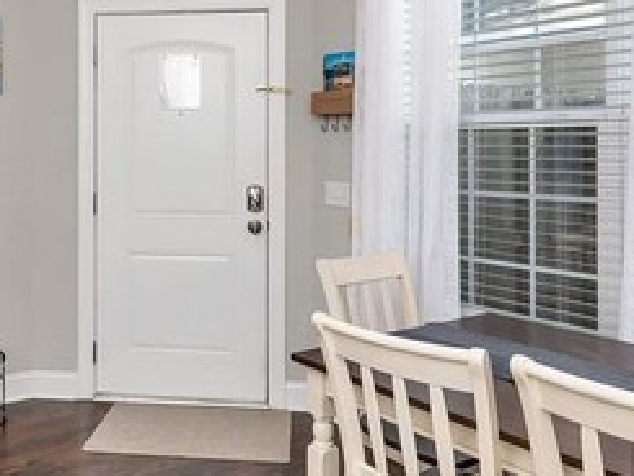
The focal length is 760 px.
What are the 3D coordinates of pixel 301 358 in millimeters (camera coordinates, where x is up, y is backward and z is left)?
(-325, -2118, 55)

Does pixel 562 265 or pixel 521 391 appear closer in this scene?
pixel 521 391

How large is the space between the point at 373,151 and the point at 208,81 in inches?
39.5

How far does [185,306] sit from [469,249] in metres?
1.46

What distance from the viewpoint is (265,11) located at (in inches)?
146

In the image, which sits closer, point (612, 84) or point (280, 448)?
point (612, 84)

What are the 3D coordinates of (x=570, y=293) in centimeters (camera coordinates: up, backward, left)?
(-19, -285, -86)

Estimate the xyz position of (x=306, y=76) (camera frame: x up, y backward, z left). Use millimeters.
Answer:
(793, -3737, 69)

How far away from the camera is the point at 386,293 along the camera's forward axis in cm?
278

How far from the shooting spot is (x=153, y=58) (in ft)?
12.2

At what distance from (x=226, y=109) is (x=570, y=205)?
1707mm

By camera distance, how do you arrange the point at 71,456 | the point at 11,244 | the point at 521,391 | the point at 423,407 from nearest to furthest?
1. the point at 521,391
2. the point at 423,407
3. the point at 71,456
4. the point at 11,244

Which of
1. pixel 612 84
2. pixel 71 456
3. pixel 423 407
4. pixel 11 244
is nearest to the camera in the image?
pixel 423 407

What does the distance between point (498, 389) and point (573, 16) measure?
1.41 m

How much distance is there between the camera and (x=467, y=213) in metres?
3.18

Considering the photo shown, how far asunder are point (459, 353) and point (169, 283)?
2.57 metres

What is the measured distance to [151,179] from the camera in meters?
3.78

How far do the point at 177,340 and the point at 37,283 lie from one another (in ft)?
2.56

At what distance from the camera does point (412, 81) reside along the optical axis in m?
3.18

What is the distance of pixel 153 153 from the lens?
377cm

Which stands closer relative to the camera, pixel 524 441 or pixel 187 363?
pixel 524 441

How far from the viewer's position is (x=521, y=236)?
9.84ft

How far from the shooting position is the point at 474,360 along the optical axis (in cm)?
145
